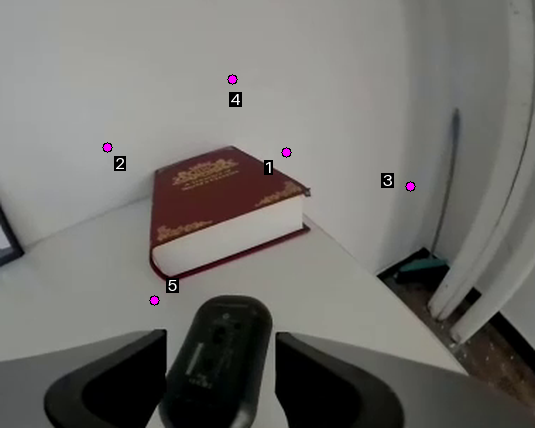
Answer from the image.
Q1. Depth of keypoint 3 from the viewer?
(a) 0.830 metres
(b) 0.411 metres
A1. a

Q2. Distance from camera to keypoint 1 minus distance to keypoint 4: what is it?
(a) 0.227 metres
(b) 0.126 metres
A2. b

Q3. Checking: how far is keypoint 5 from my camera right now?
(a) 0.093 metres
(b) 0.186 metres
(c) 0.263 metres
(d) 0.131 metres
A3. b

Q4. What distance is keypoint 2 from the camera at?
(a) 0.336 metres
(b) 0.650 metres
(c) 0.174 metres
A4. a

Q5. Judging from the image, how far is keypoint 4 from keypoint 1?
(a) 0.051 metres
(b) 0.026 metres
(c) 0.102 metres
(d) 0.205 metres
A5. d

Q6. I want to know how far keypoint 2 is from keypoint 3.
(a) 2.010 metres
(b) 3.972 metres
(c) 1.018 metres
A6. c

